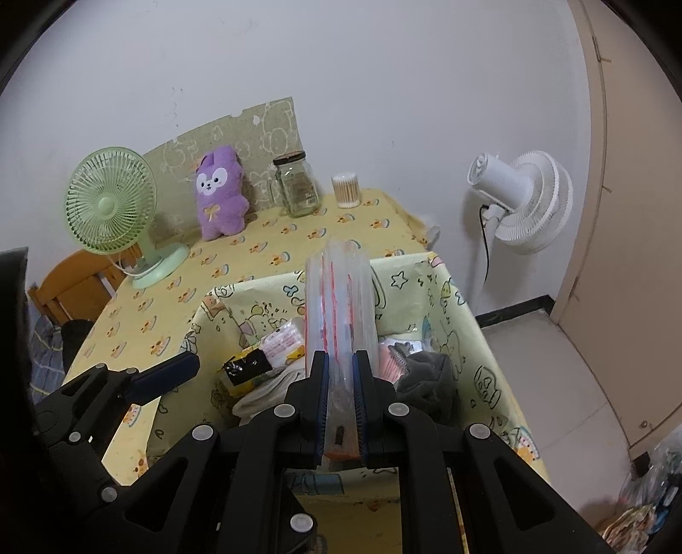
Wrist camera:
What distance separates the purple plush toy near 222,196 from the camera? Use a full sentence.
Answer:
Relative to the camera, the purple plush toy near 222,196 sits at a depth of 20.8 inches.
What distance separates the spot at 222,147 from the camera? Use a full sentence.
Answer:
Relative to the camera, the spot at 222,147 sits at a depth of 20.7 inches.
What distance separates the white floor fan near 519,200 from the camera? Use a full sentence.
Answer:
Relative to the camera, the white floor fan near 519,200 sits at a depth of 19.6 inches.
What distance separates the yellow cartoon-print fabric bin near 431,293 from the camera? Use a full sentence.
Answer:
Relative to the camera, the yellow cartoon-print fabric bin near 431,293 sits at a depth of 7.8 inches.
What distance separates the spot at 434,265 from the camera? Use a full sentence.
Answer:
Relative to the camera, the spot at 434,265 sits at a depth of 7.4 inches.
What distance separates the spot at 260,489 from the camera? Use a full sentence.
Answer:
Relative to the camera, the spot at 260,489 sits at a depth of 1.8 inches.
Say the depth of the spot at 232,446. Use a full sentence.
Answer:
Measured from the camera, the spot at 232,446 is 2.5 inches away.
